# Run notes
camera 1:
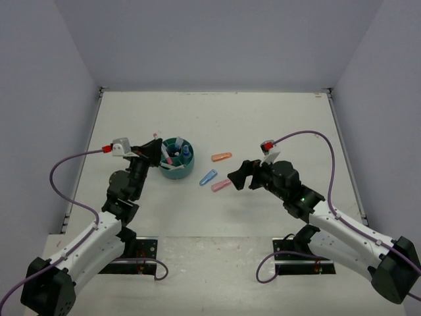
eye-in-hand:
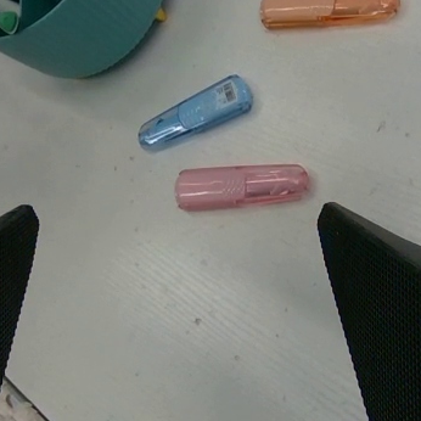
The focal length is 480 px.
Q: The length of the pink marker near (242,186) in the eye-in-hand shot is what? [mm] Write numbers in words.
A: eighty-six millimetres
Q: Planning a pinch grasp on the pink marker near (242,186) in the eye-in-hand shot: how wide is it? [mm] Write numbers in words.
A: twenty-five millimetres
